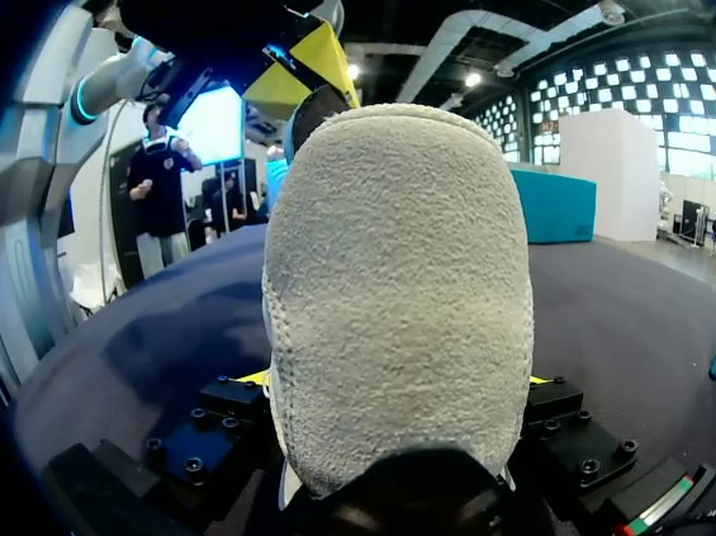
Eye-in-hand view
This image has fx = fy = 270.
Estimate, in the real 3D scene, the distance from point column 525, row 82 to point column 351, row 47.

Just about 415 cm.

Range to point column 199, row 251?

Its depth is about 58 cm.

Looking at this photo, what's the depth of point column 597, row 280?

Roughly 24 cm.

What's the camera depth reading for point column 603, row 174?

302 cm or so.

Let me know the depth of point column 494, row 200.

Estimated at 6 cm.

What distance separates point column 525, row 82 from the camera?

The depth is 429 cm.

What's the camera depth reading for point column 351, row 47?

Maybe 428 cm.

